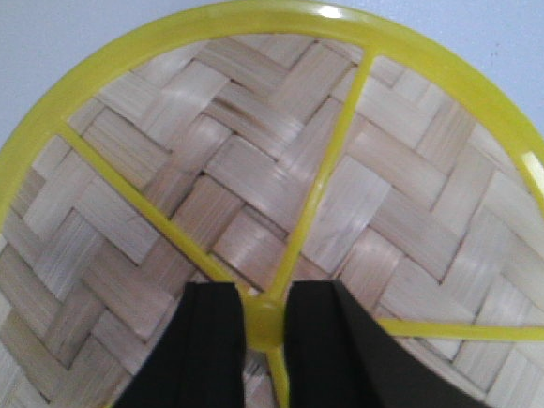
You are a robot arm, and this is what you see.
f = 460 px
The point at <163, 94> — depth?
Around 15.8 cm.

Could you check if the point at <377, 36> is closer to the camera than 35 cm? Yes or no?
Yes.

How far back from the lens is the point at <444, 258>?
Around 14.8 cm.

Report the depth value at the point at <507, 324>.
Around 14.5 cm.

